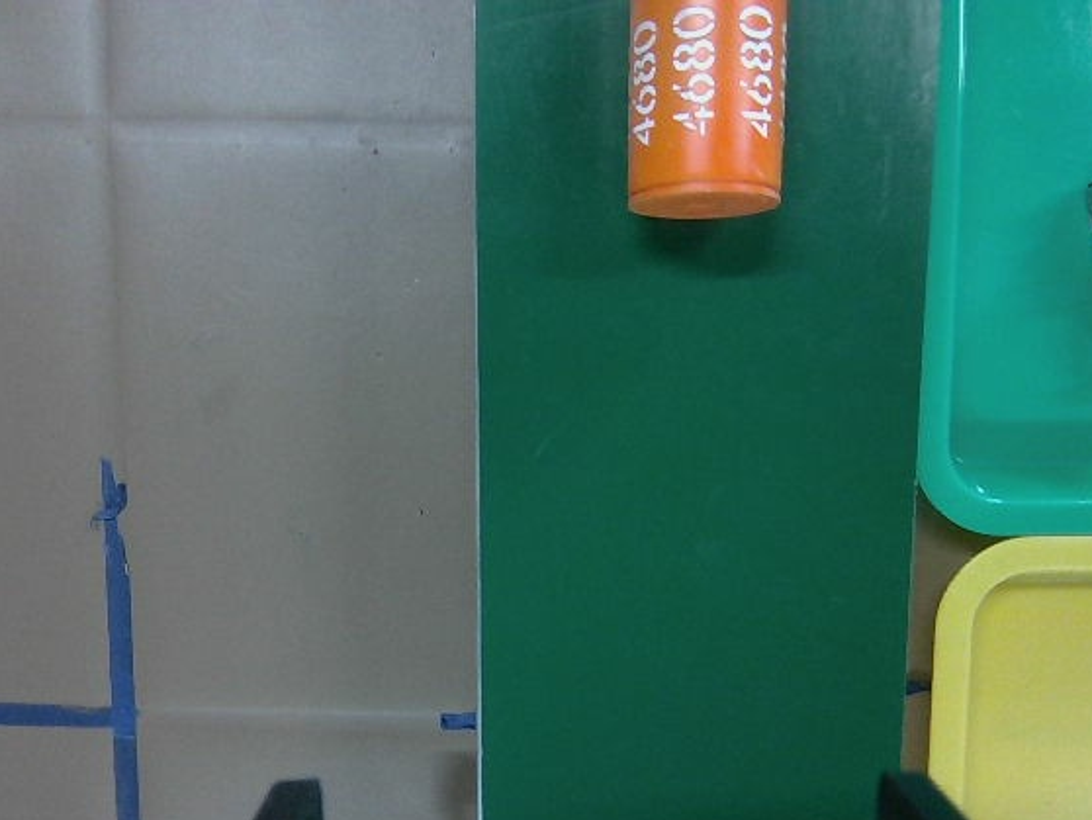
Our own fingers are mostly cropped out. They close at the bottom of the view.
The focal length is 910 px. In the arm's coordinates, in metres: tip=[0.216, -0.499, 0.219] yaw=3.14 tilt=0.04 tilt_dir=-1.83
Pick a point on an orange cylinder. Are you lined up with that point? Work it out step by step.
Orange cylinder: pixel (705, 59)
Where the gripper would land: (561, 605)
Error right in the image ≈ 0.043 m
Error up in the image ≈ 0.164 m
Image right, in the arm's axes = (cos(yaw), sin(yaw)) = (cos(3.14), sin(3.14)) = (-1.000, 0.002)
Image up, in the arm's axes = (-sin(yaw), cos(yaw)) = (-0.002, -1.000)
Move = error right × image right + error up × image up = 0.043 × (-1.000, 0.002) + 0.164 × (-0.002, -1.000) = (-0.043, -0.164) m
New position = tip + move = (0.216, -0.499) + (-0.043, -0.164) = (0.173, -0.663) m
Distance to move = √((-0.043)² + (-0.164)²) = 0.170 m
Lined up (within 0.02 m)? 0.170 ≥ 0.02, so no
